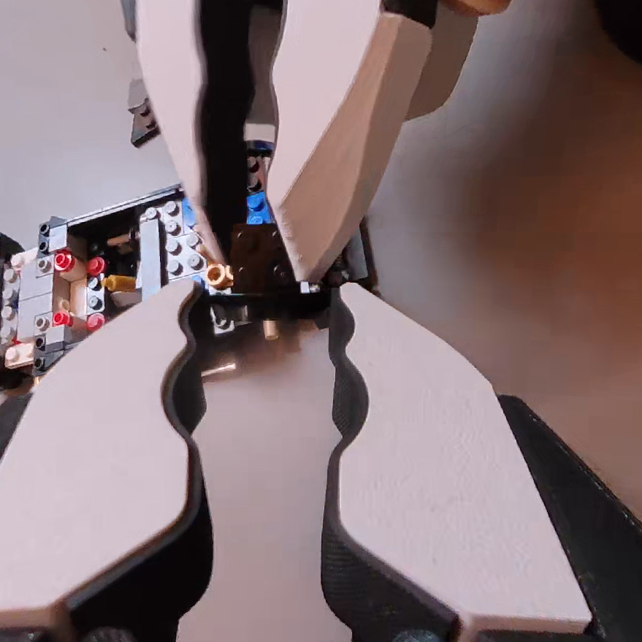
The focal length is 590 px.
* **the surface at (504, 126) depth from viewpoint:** 0.214 m
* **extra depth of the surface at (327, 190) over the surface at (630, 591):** 0.053 m
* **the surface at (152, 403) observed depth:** 0.088 m
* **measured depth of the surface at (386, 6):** 0.103 m
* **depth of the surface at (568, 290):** 0.191 m
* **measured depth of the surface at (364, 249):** 0.213 m
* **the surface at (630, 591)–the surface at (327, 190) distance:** 0.084 m
